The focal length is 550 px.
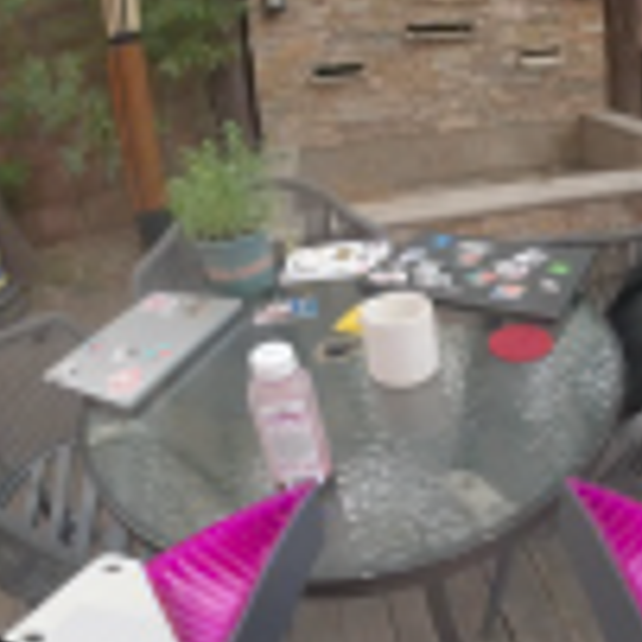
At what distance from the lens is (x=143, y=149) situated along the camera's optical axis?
9.058ft

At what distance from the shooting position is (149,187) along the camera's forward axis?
9.371 feet

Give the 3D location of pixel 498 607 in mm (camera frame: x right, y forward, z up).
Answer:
(340, 1021, -616)

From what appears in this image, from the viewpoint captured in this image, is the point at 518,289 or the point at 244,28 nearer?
the point at 518,289

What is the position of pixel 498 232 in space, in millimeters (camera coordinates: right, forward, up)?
(794, 2389, 399)

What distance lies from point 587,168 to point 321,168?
6.505 feet

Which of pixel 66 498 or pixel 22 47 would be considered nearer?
pixel 66 498

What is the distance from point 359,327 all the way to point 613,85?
3742 mm

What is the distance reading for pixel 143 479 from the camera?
2.074ft

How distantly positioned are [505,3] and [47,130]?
3121mm

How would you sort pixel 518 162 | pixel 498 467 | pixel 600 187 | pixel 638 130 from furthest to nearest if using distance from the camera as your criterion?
pixel 518 162, pixel 638 130, pixel 600 187, pixel 498 467

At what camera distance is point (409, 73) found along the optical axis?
3502 mm

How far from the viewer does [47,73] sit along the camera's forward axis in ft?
7.951

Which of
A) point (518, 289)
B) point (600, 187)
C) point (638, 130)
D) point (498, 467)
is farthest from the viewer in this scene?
point (638, 130)

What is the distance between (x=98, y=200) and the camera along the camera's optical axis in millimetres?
3081

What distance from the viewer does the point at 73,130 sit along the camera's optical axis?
9.140 feet

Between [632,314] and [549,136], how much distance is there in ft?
11.206

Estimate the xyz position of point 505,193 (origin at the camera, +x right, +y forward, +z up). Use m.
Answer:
(0.847, 2.439, 0.592)

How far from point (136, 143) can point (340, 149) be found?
1541 millimetres

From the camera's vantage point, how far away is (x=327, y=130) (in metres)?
3.689

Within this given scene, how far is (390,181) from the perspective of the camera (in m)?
3.860

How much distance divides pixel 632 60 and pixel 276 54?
2.577 metres

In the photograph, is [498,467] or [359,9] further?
[359,9]
